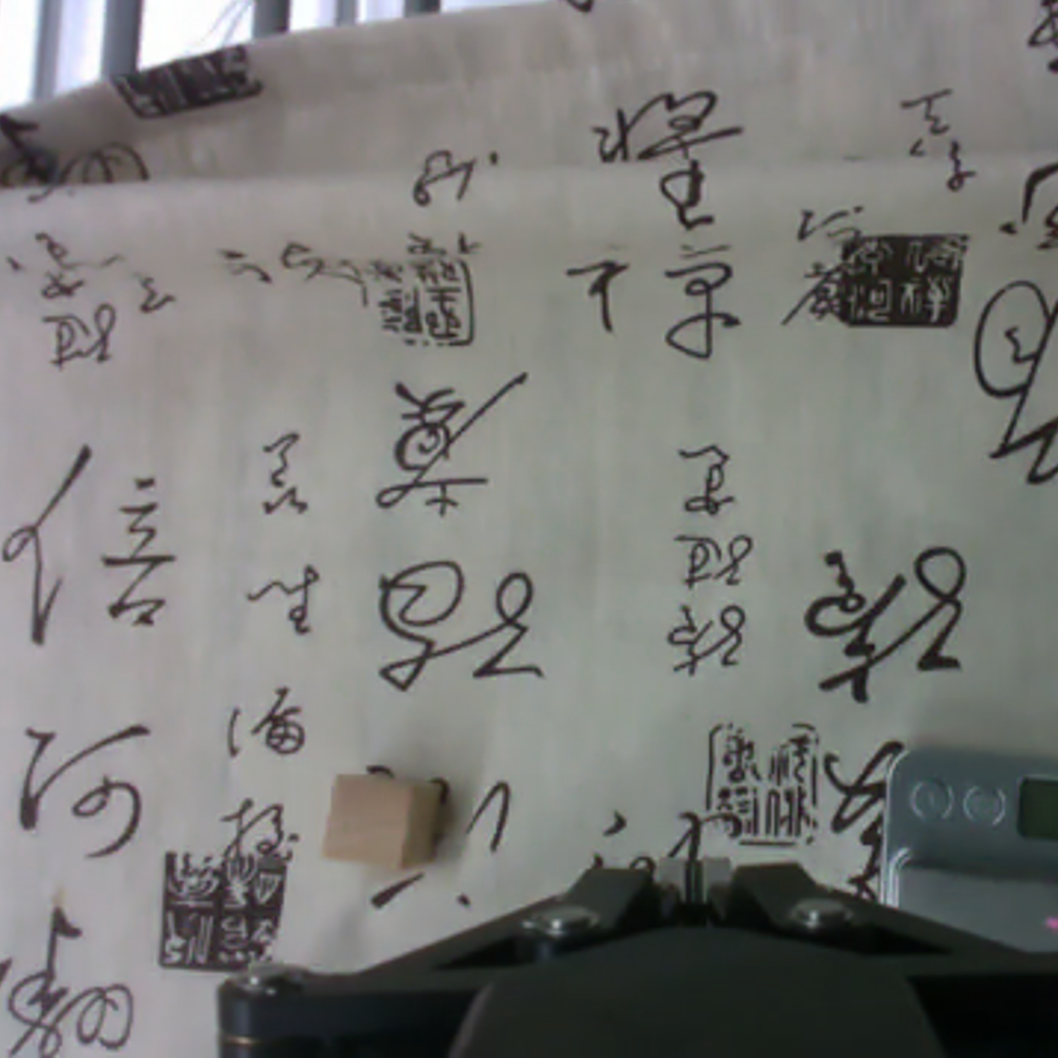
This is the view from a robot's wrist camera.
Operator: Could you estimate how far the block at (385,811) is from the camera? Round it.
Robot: 31 centimetres.
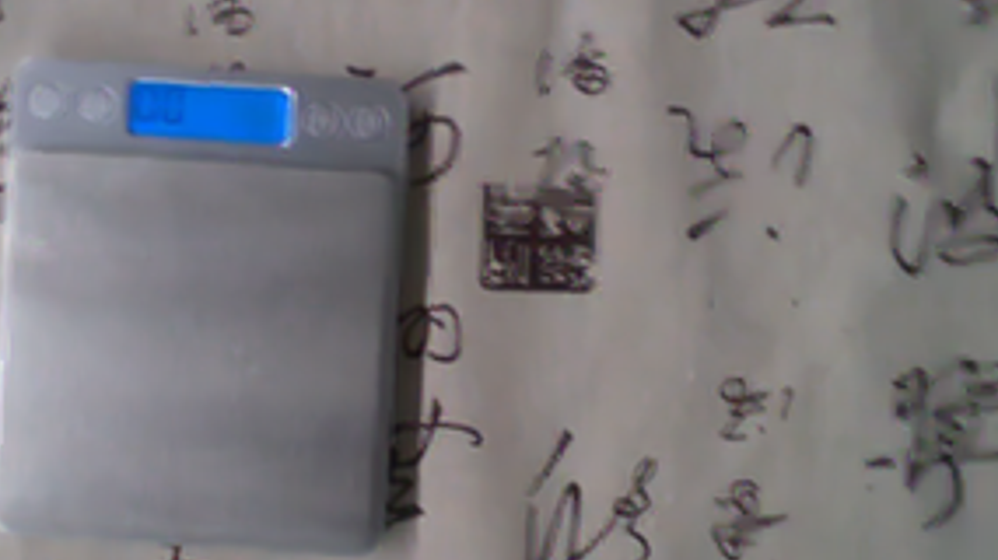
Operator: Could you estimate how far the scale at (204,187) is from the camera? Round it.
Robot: 41 centimetres.
